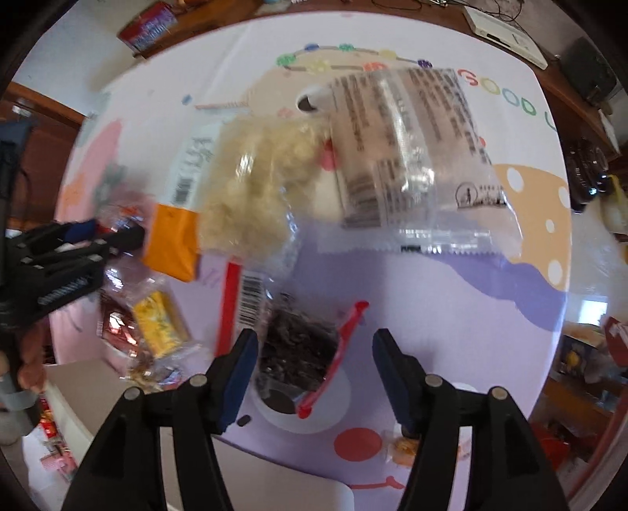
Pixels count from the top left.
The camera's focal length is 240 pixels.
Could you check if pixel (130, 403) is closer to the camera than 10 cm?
yes
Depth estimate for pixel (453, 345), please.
11.7 cm
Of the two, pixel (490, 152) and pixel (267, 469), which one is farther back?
pixel (267, 469)
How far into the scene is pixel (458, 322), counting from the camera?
11.7 cm
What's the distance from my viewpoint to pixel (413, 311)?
12.2 cm
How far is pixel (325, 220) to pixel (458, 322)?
9.6 cm
